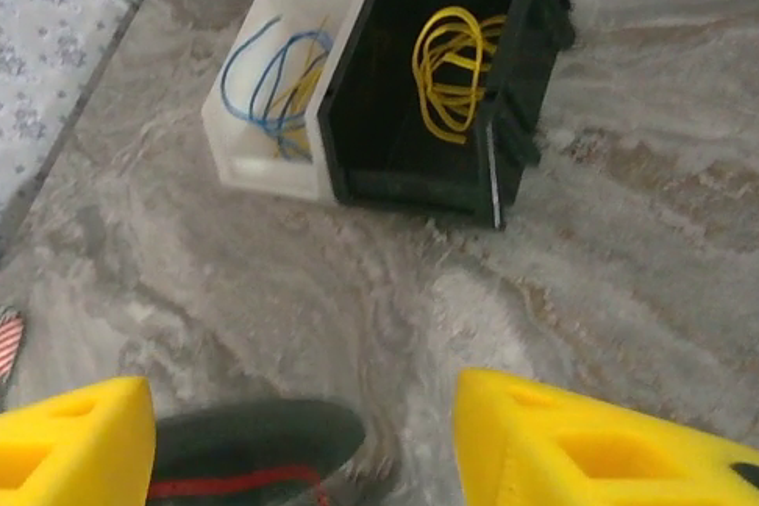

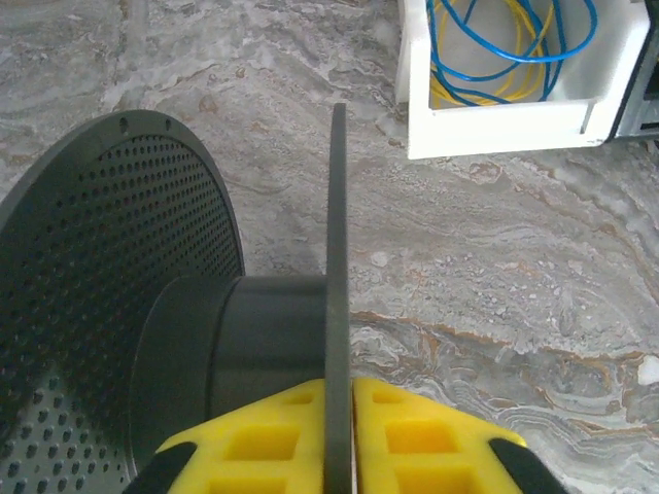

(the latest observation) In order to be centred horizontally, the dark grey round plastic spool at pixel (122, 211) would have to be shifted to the right.
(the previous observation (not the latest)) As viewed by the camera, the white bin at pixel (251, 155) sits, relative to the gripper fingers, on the left.
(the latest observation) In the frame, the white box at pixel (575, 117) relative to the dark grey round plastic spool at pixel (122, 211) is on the right.
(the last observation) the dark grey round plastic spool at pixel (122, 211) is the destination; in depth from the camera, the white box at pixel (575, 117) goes closer
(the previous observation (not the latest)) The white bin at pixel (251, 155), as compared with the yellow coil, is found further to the left in the image.
